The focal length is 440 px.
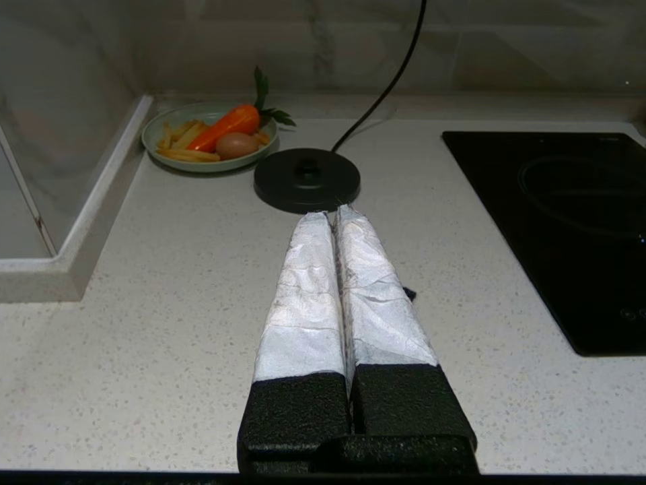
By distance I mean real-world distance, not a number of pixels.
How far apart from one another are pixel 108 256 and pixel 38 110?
164 mm

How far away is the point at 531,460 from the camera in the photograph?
335mm

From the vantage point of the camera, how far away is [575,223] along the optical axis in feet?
1.847

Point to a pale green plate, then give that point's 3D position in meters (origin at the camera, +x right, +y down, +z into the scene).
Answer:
(157, 134), at (-0.255, -0.165, 0.657)

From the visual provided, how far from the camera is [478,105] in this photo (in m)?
0.775

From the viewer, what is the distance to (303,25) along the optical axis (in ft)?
2.217

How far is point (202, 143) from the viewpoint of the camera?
2.008 feet

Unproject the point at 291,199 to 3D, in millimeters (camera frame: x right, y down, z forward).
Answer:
(-40, -54, 547)

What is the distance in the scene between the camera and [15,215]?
36.3 centimetres

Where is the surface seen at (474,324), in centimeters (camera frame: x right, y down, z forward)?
(14.4, 7.9, 43.2)

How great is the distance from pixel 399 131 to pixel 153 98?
0.408 m

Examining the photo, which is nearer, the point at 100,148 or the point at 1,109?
the point at 1,109

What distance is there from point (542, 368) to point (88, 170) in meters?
0.502

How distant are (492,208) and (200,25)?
0.501 m

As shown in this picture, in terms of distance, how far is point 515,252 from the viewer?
1.689ft

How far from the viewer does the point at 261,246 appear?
0.497 m

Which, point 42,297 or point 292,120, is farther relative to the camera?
point 292,120

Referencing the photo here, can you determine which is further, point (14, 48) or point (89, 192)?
point (89, 192)
